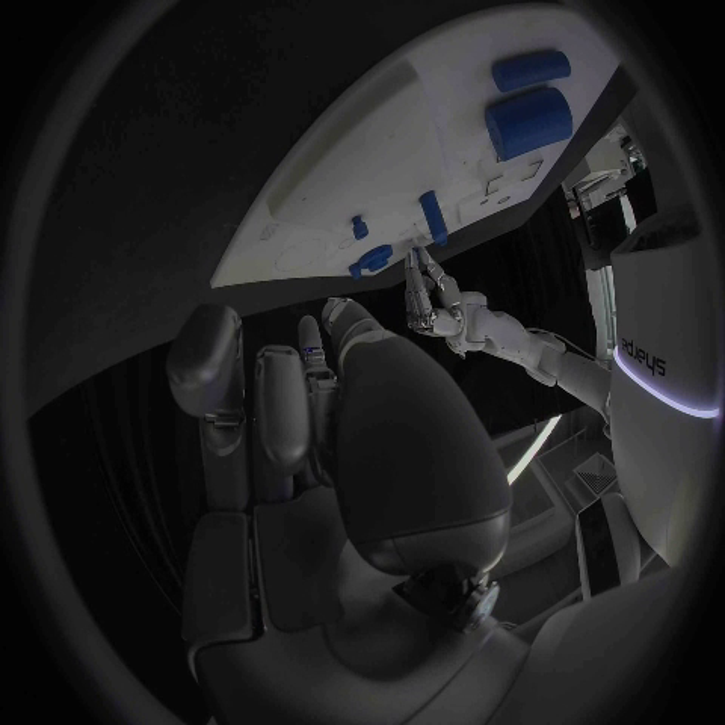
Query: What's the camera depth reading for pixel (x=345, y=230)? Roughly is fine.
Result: 17 centimetres
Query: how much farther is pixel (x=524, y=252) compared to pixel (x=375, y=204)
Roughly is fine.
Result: 98 centimetres
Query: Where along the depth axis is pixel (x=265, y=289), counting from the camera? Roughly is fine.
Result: 26 centimetres
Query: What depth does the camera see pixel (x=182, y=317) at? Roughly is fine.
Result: 19 centimetres
